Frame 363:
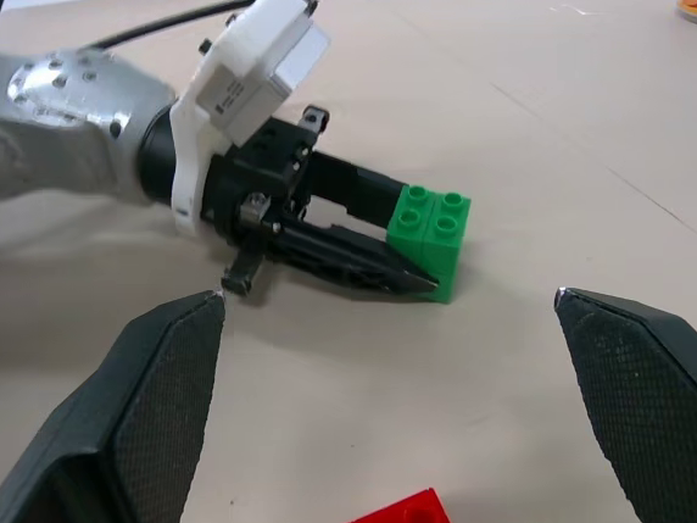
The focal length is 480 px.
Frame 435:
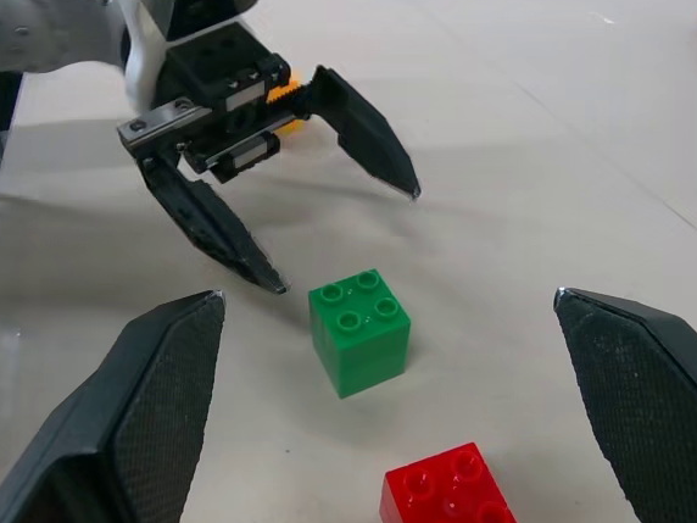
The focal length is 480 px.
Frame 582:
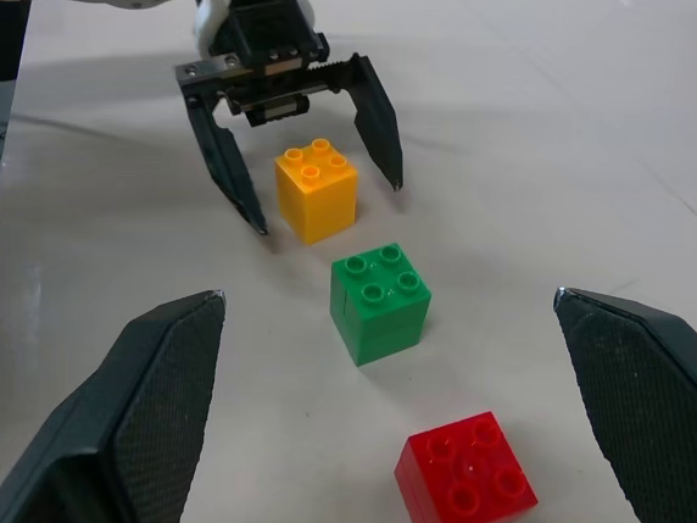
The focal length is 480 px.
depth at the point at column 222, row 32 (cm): 22
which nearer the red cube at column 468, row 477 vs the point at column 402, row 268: red cube at column 468, row 477
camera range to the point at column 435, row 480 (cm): 14
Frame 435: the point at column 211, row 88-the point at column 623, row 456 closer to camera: point at column 623, row 456
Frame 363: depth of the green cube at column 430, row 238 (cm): 21
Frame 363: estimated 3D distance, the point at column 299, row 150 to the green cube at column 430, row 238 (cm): 7
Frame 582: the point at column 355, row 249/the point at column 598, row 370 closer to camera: point at column 598, row 370
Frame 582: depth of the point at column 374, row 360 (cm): 20
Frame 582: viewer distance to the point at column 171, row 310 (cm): 8
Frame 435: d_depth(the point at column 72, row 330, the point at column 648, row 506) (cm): 14
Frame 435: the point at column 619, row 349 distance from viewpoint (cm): 8
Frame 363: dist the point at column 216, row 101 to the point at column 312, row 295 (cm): 9
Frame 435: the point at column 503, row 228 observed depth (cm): 26
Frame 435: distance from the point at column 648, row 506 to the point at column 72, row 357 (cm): 22
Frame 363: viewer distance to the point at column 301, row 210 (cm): 24
